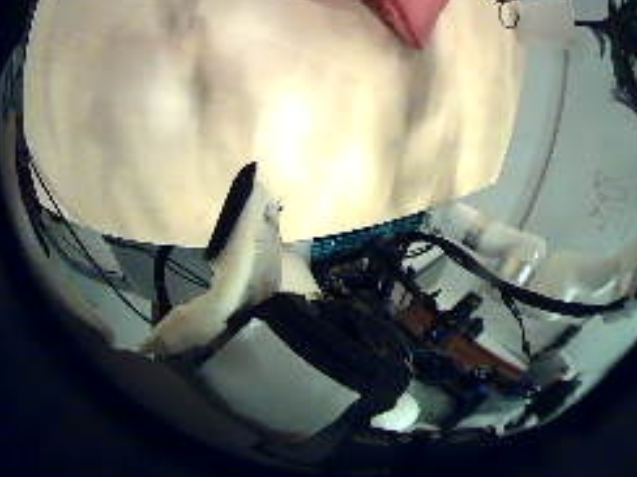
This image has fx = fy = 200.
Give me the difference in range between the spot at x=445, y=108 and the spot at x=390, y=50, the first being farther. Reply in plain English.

The spot at x=445, y=108 is farther by 0.099 m.

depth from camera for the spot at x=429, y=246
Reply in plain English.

Its depth is about 0.598 m.

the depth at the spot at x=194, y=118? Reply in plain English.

That's 0.155 m.

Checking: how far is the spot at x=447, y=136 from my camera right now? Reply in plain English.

Close to 0.303 m.

